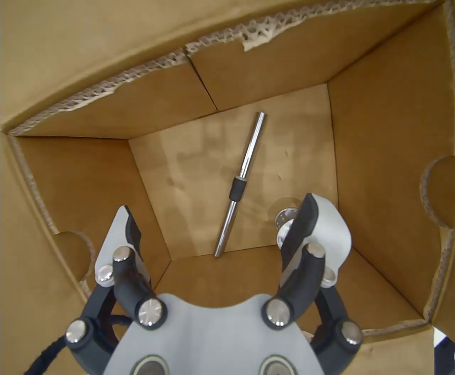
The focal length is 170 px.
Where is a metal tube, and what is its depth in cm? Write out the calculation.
Location: (245, 167)
Edges: (218, 257), (259, 111)
Size in pixels = √((259 - 218)² + (257 - 111)²) = 152 px
Real size ≈ 23.2 cm
Depth = focal length · real size / size in pixels = 170 · 23.2 / 152 = 25.9 cm
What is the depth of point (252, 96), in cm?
20.5
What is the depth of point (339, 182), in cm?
24.0
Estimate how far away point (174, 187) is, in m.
0.280
